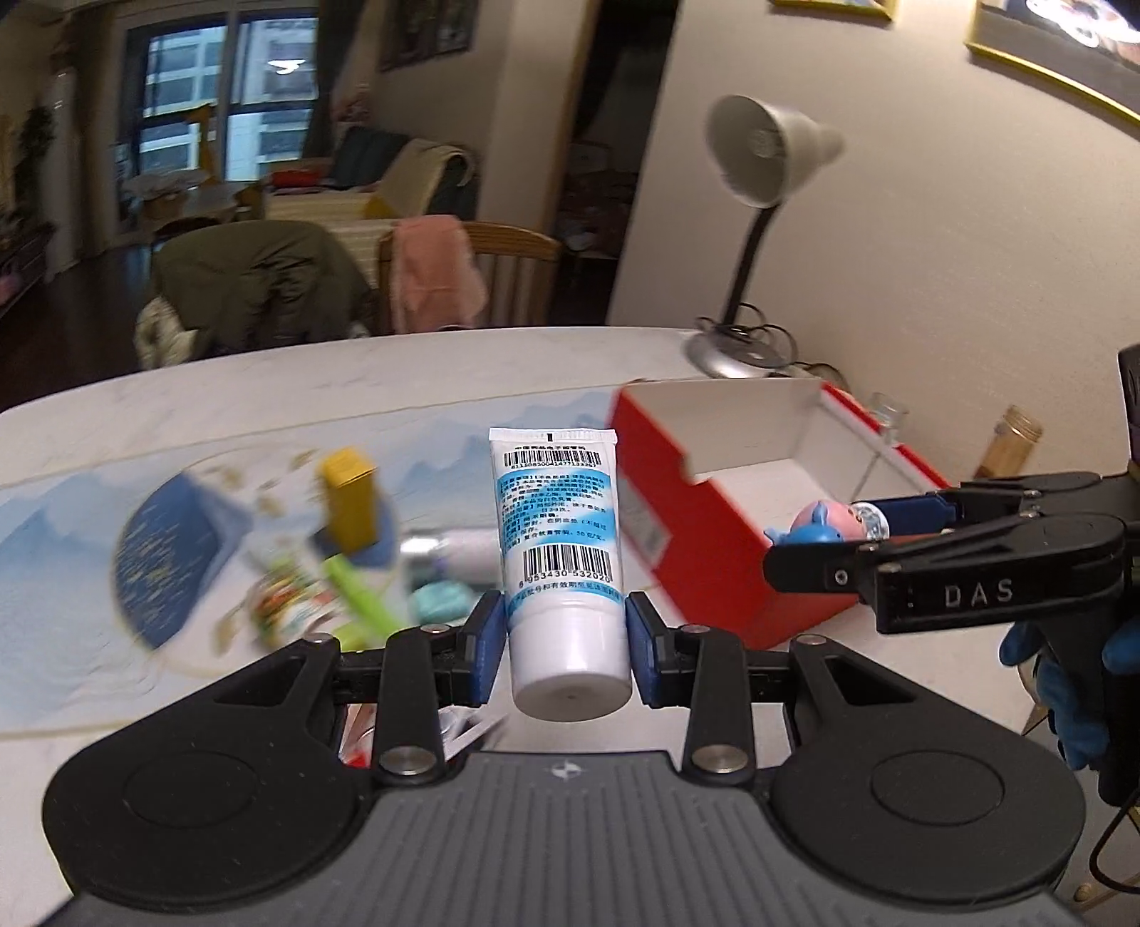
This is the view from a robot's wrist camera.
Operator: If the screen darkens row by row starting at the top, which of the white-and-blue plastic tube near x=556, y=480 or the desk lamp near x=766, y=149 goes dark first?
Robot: the desk lamp
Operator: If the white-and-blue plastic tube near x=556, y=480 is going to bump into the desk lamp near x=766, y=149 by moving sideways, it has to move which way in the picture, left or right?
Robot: right
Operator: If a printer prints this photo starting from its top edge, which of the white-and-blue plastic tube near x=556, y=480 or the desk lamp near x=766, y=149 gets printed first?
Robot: the desk lamp
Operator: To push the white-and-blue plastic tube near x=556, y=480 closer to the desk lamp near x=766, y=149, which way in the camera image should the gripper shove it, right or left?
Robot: right
